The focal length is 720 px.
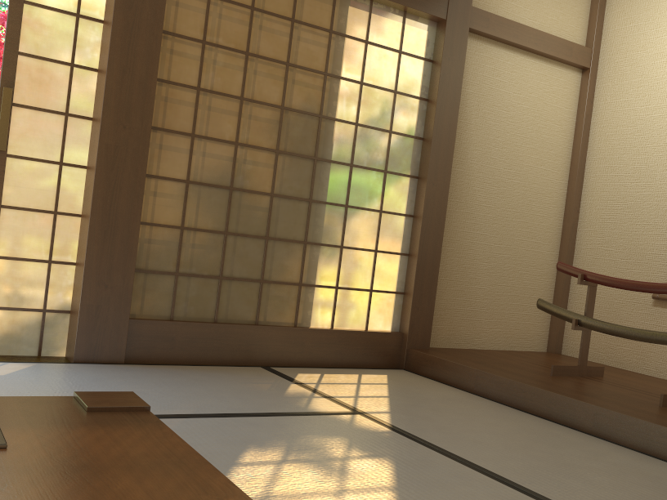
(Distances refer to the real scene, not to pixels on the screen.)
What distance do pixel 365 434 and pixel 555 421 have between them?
1215 millimetres

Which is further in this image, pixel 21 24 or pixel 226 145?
pixel 226 145

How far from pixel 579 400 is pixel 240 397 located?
1.61 m

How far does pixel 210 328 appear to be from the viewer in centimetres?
395

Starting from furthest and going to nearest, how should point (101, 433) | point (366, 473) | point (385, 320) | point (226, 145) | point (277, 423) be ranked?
point (385, 320) > point (226, 145) > point (277, 423) > point (366, 473) > point (101, 433)

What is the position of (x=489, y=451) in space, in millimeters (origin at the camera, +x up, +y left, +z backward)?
(-787, -607, -2837)

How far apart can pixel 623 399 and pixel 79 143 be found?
3047mm

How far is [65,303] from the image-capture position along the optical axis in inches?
145

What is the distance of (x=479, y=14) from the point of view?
15.5 ft

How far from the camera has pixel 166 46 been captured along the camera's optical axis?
377 centimetres

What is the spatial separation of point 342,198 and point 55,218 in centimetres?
166

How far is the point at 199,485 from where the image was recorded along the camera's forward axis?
1097 millimetres

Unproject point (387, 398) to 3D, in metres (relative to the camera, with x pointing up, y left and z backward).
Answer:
(-0.74, -0.27, -3.62)

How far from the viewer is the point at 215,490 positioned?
1.08 m

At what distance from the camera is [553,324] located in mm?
5356

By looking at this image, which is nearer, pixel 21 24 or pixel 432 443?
pixel 432 443

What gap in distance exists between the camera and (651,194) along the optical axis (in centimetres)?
487

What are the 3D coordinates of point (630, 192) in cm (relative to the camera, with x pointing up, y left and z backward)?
(39, -203, -501)

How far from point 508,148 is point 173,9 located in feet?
8.08

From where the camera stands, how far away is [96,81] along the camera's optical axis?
12.1 ft

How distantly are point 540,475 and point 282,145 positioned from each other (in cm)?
234

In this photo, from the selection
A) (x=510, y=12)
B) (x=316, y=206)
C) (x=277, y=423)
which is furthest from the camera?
(x=510, y=12)
